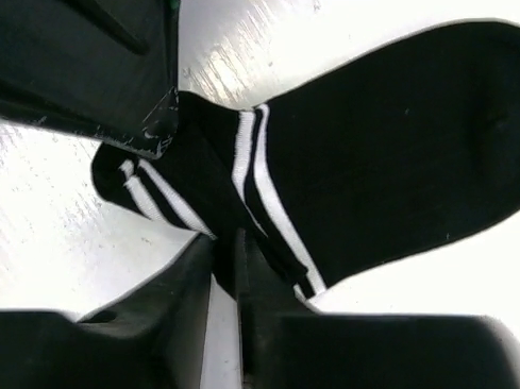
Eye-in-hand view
Q: The fabric at column 411, row 149 — how far ahead of the fingertips along the approach axis?
A: 3.1 centimetres
Q: How far to the side of the end effector does the fabric at column 411, row 149 lie?
A: 7.0 centimetres to the right
